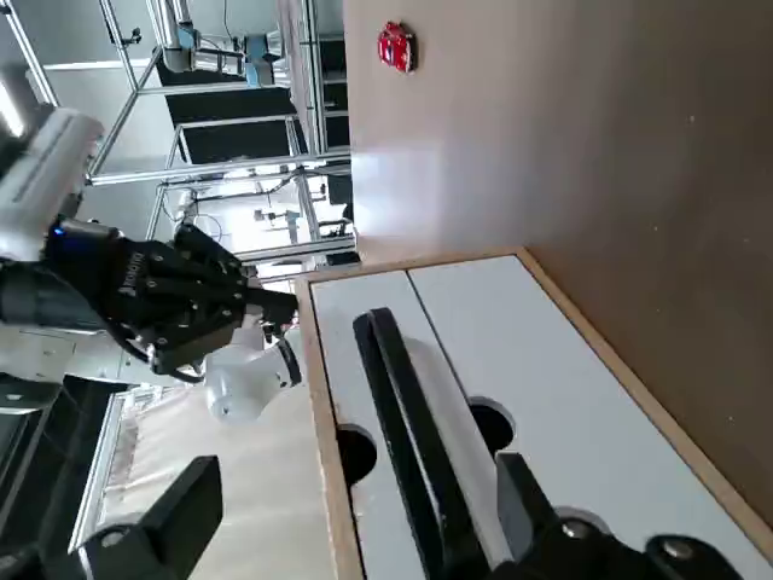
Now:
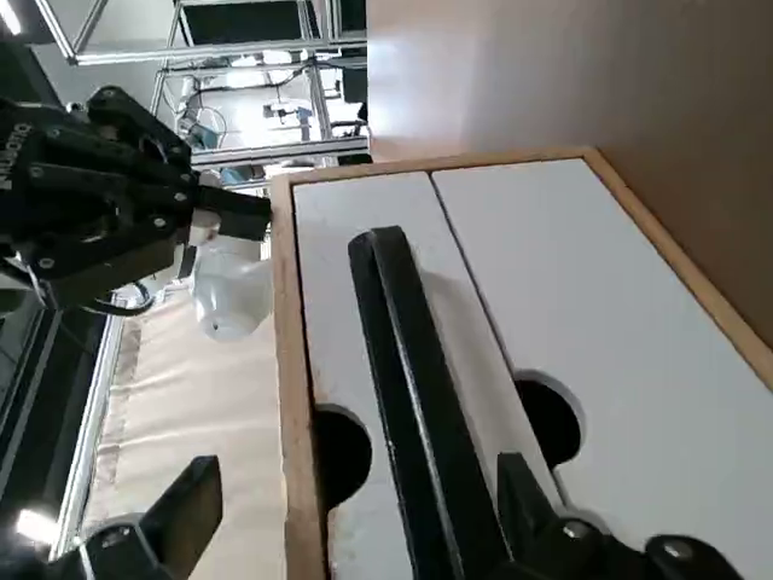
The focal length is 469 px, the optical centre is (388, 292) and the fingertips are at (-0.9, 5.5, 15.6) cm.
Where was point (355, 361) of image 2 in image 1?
[363, 397]
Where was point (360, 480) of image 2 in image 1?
[370, 467]
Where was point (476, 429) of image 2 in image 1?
[444, 435]
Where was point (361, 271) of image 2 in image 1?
[363, 339]
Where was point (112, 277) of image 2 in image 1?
[196, 351]
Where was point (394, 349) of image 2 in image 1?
[389, 386]
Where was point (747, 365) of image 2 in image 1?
[625, 391]
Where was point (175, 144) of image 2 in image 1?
[231, 260]
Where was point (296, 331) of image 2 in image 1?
[322, 380]
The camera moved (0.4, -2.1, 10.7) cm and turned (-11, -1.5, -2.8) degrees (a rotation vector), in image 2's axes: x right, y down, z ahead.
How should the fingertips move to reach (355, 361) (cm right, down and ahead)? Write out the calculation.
Same point in image 1: (363, 397)
Lens distortion: small
Corrected for the turn = (363, 397) rotated by (11, 1.5, 2.8) degrees = (373, 304)
Disparity in y = 304 - 361 = -57 px
Pixels from centre = 304 - 292 = 12 px
Depth = (focal length * move down - pixels from centre * move ahead) / disparity = (469 * (-2.1) - 12 * 10.7) / (-57) = (-984.9 - 128.4) / (-57) = -1113.3 / (-57) = 19.5 cm
Right of the camera = (x - centre x) * depth / focal length = (355 - 388) * 19.5 / 469 = -1.4 cm
Down from the camera = (y - centre y) * depth / focal length = (361 - 292) * 19.5 / 469 = 2.9 cm
Offset = (right, down, depth) - fingertips = (-1.4, 2.9, 19.5) - (-0.9, 5.5, 15.6) = (-0.5, -2.6, 3.9) cm
Would closing now pinch that exact spot? no
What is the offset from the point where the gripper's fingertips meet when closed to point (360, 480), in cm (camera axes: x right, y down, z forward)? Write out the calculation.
Same point in image 1: (370, 467)
Lens distortion: small
Corrected for the turn = (370, 467) rotated by (11, 1.5, 2.8) degrees = (377, 369)
Disparity in y = 369 - 480 = -111 px
Pixels from centre = 369 - 292 = 77 px
Depth = (focal length * move down - pixels from centre * move ahead) / disparity = (469 * (-2.1) - 77 * 10.7) / (-111) = (-984.9 - 823.9) / (-111) = -1808.8 / (-111) = 16.3 cm
Right of the camera = (x - centre x) * depth / focal length = (360 - 388) * 16.3 / 469 = -1.0 cm
Down from the camera = (y - centre y) * depth / focal length = (480 - 292) * 16.3 / 469 = 6.5 cm
Offset = (right, down, depth) - fingertips = (-1.0, 6.5, 16.3) - (-0.9, 5.5, 15.6) = (-0.1, 1.0, 0.7) cm
Would closing now pinch that exact spot? maybe
